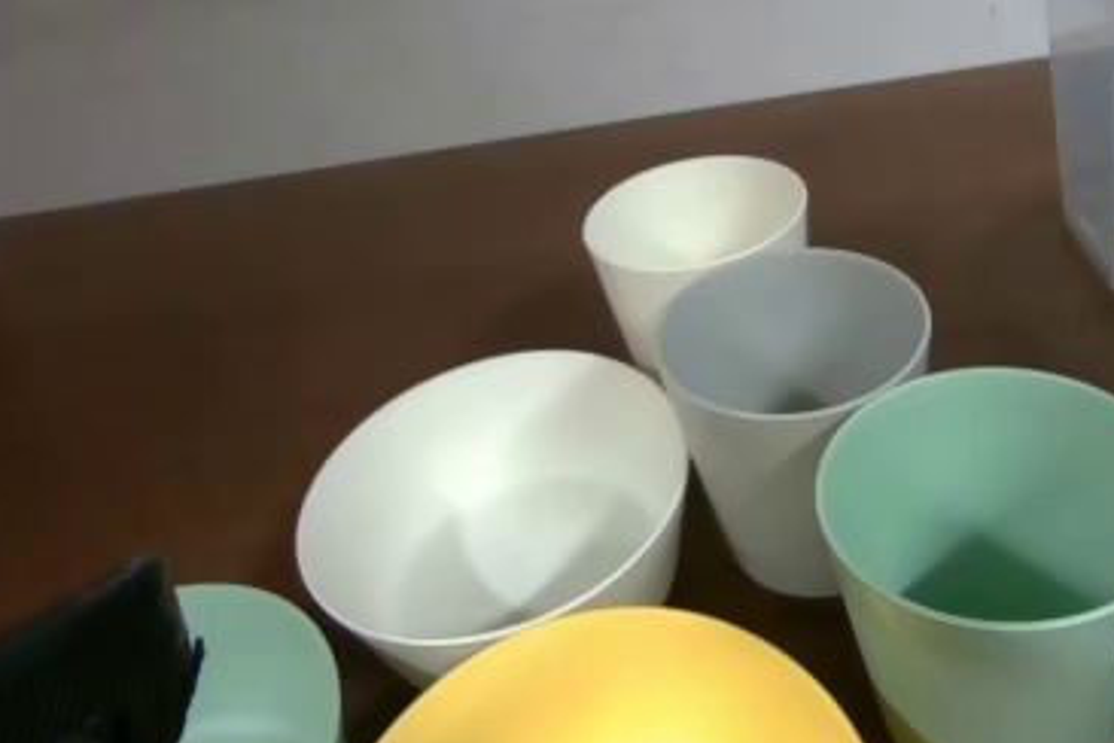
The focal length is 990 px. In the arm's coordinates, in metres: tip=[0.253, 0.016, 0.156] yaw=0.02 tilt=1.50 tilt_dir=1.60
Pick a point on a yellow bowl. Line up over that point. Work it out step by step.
Yellow bowl: pixel (637, 704)
Spot straight below the gripper: below the image
Gap right in the image: about -0.032 m
Gap up in the image: about 0.090 m
Image right, in the arm's axes = (cos(yaw), sin(yaw)) = (cos(0.02), sin(0.02)) = (1.000, 0.020)
Image up, in the arm's axes = (-sin(yaw), cos(yaw)) = (-0.020, 1.000)
Move = gap right * image right + gap up * image up = -0.032 * (1.000, 0.020) + 0.090 * (-0.020, 1.000) = (-0.034, 0.089) m
Target = tip + move = (0.253, 0.016) + (-0.034, 0.089) = (0.219, 0.105) m
Length of the move = sqrt((-0.034)^2 + 0.089^2) = 0.095 m
Lined up before moving (within 0.02 m)? 0.095 >= 0.02, so no
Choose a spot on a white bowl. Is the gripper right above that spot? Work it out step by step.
White bowl: pixel (500, 491)
Spot straight below the gripper: below the image
Gap right in the image: about -0.090 m
Gap up in the image: about 0.199 m
Image right, in the arm's axes = (cos(yaw), sin(yaw)) = (cos(0.02), sin(0.02)) = (1.000, 0.020)
Image up, in the arm's axes = (-sin(yaw), cos(yaw)) = (-0.020, 1.000)
Move = gap right * image right + gap up * image up = -0.090 * (1.000, 0.020) + 0.199 * (-0.020, 1.000) = (-0.094, 0.197) m
Target = tip + move = (0.253, 0.016) + (-0.094, 0.197) = (0.159, 0.213) m
Length of the move = sqrt((-0.094)^2 + 0.197^2) = 0.218 m
Lined up (within 0.02 m)? 0.218 >= 0.02, so no
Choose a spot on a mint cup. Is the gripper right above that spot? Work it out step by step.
Mint cup: pixel (1002, 482)
Spot straight below the gripper: below the image
Gap right in the image: about 0.068 m
Gap up in the image: about 0.125 m
Image right, in the arm's axes = (cos(yaw), sin(yaw)) = (cos(0.02), sin(0.02)) = (1.000, 0.020)
Image up, in the arm's axes = (-sin(yaw), cos(yaw)) = (-0.020, 1.000)
Move = gap right * image right + gap up * image up = 0.068 * (1.000, 0.020) + 0.125 * (-0.020, 1.000) = (0.066, 0.126) m
Target = tip + move = (0.253, 0.016) + (0.066, 0.126) = (0.319, 0.142) m
Length of the move = sqrt(0.066^2 + 0.126^2) = 0.142 m
Lined up (within 0.02 m)? 0.142 >= 0.02, so no
